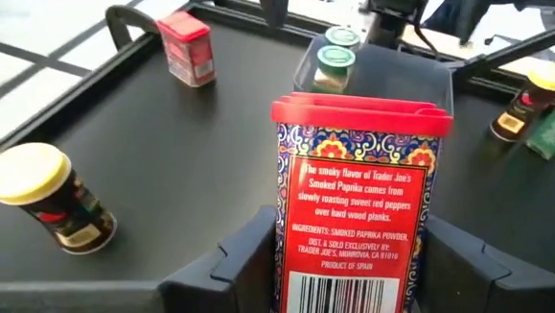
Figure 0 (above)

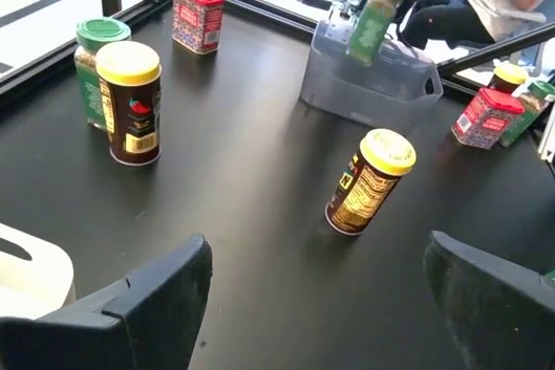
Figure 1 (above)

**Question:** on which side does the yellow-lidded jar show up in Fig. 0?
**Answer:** left

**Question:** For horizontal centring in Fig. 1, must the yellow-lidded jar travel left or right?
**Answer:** left

